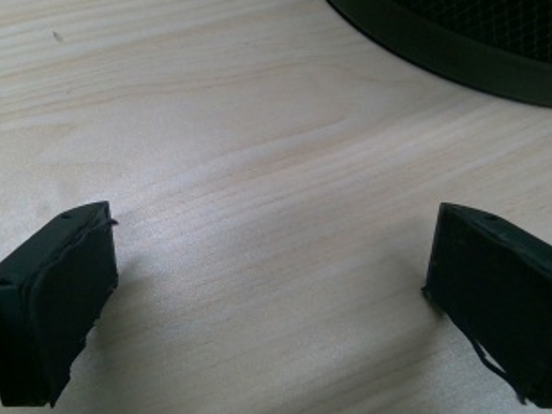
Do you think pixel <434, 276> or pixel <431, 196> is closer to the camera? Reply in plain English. Pixel <434, 276> and pixel <431, 196> differ in depth, and the closer of them is pixel <434, 276>.
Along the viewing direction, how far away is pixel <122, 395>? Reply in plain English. The camera's distance to pixel <122, 395> comes out to 85 millimeters.
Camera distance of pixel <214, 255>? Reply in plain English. Looking through the camera, pixel <214, 255> is about 102 millimeters away.
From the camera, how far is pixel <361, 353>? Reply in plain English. The camera sees pixel <361, 353> at a depth of 95 millimeters.
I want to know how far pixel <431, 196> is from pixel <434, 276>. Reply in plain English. From pixel <431, 196> to pixel <434, 276> it is 31 millimeters.
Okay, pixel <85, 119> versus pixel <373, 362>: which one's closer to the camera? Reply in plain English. Between pixel <85, 119> and pixel <373, 362>, the lens is nearest to pixel <373, 362>.
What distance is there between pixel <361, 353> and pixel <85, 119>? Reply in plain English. The vector from pixel <361, 353> to pixel <85, 119> has a length of 105 millimeters.
